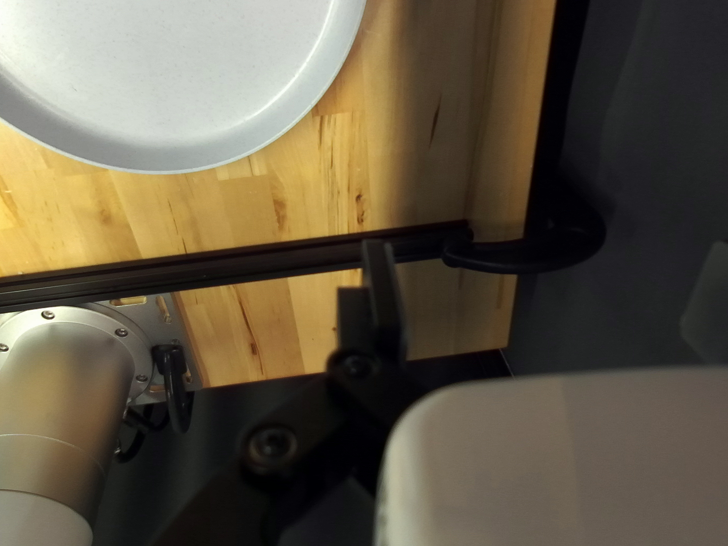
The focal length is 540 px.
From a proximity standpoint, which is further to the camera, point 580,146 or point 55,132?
point 580,146

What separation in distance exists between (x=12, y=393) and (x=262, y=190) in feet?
0.72

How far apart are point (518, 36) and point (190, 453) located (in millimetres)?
546

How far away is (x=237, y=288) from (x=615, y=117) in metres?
0.31

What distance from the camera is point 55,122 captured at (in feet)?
1.03

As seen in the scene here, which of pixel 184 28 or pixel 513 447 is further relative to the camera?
pixel 184 28

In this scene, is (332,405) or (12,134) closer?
(332,405)

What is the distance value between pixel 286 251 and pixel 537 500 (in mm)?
350

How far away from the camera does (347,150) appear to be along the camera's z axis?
0.37m

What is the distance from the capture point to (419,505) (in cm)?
6.5

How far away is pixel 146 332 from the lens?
1.435 feet

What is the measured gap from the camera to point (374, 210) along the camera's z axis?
40.1cm

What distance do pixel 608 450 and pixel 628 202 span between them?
383 millimetres

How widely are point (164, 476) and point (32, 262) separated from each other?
329mm

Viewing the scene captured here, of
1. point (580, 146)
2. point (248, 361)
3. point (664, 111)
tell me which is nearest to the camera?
point (664, 111)

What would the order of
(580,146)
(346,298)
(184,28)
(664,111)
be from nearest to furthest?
(346,298)
(184,28)
(664,111)
(580,146)

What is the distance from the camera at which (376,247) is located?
0.14 meters

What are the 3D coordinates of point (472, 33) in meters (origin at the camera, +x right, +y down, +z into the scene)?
(0.066, -0.146, 0.333)

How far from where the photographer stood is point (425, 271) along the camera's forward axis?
443 millimetres

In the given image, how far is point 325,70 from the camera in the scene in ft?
1.04

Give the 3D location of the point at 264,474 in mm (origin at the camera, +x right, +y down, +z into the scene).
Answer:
(-17, 34, 88)

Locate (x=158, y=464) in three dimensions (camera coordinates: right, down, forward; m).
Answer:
(-0.240, 0.225, 0.611)

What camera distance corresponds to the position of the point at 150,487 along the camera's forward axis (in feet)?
1.96
